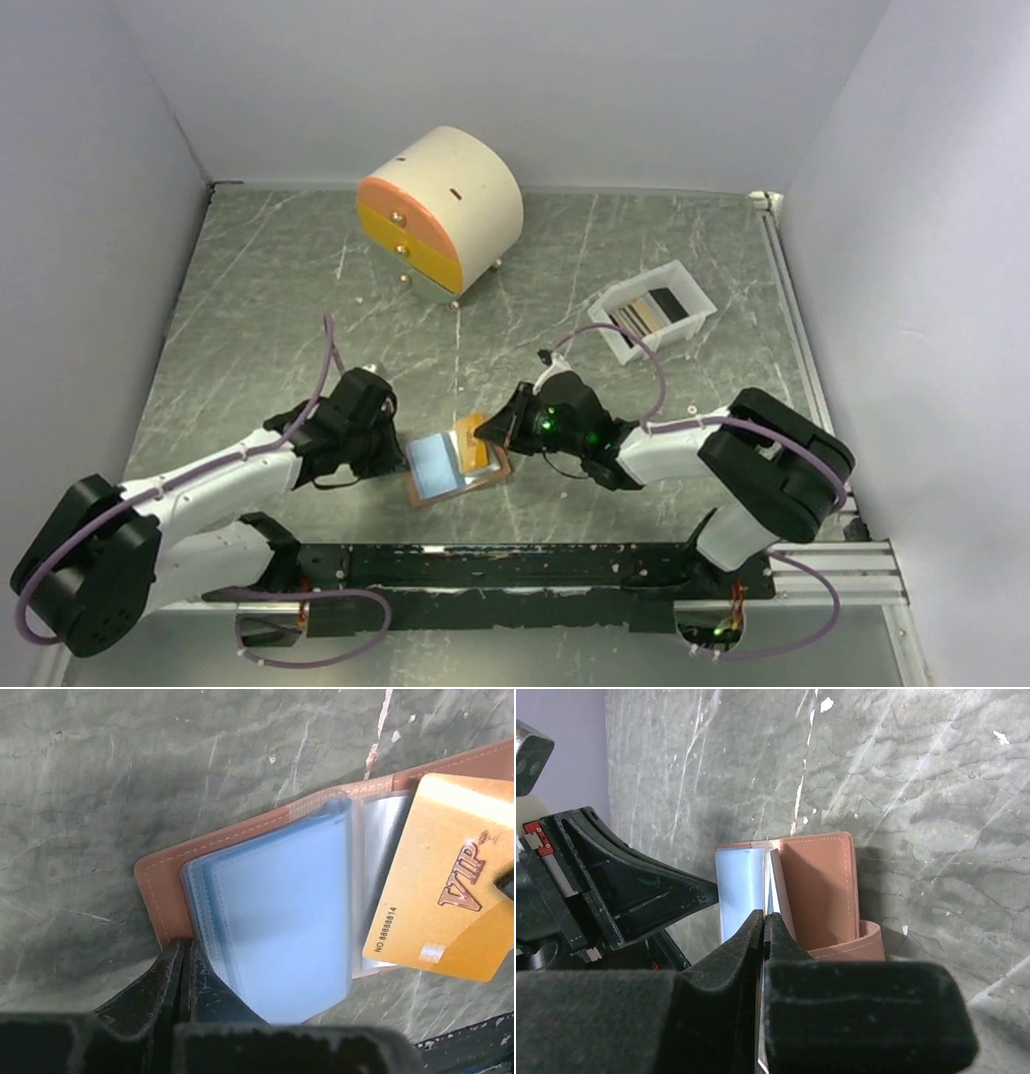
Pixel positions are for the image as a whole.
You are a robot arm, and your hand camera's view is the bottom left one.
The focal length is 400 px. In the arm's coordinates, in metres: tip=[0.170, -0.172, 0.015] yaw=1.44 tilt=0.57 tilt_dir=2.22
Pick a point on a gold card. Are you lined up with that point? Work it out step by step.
Gold card: pixel (443, 893)
Going straight down, the gripper lands at: (197, 937)
Gap right in the image ≈ 0.091 m
Gap up in the image ≈ 0.016 m
Image right, in the arm's axes = (cos(yaw), sin(yaw)) = (cos(1.44), sin(1.44)) = (0.130, 0.991)
Image up, in the arm's axes = (-sin(yaw), cos(yaw)) = (-0.991, 0.130)
Move = gap right * image right + gap up * image up = 0.091 * (0.130, 0.991) + 0.016 * (-0.991, 0.130) = (-0.004, 0.092) m
Goal = tip + move = (0.170, -0.172) + (-0.004, 0.092) = (0.166, -0.080) m
Length of the move = sqrt((-0.004)^2 + 0.092^2) = 0.092 m
Lined up (within 0.02 m)? 0.092 >= 0.02, so no
